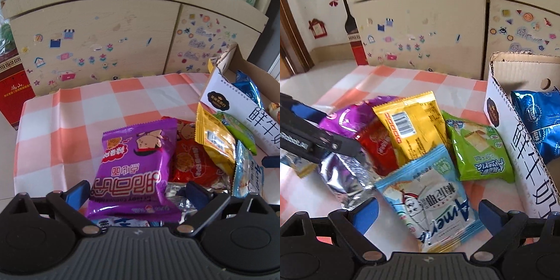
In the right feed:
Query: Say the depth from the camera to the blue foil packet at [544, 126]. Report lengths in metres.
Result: Maybe 0.154 metres.
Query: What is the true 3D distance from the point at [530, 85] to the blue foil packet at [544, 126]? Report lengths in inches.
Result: I get 3.6 inches.
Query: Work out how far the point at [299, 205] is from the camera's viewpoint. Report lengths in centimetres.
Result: That's 18.9 centimetres.
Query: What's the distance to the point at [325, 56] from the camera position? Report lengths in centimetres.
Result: That's 112.9 centimetres.
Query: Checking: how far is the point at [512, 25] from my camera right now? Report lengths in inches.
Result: Approximately 8.7 inches.
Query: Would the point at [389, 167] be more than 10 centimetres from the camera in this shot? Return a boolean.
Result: True
